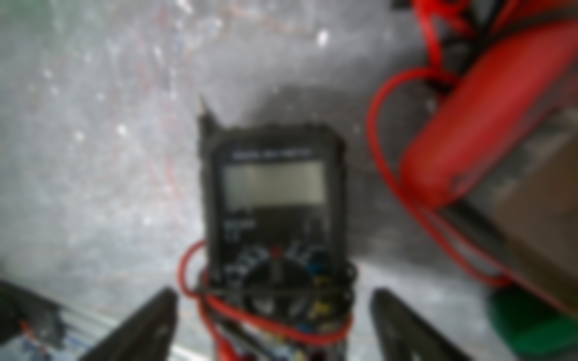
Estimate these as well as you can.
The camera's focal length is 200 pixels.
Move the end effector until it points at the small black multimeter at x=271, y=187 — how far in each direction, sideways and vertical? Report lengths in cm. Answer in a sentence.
Shift 0.4 cm to the left and 4.7 cm up.
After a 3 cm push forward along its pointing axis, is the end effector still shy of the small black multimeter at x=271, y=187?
Nope.
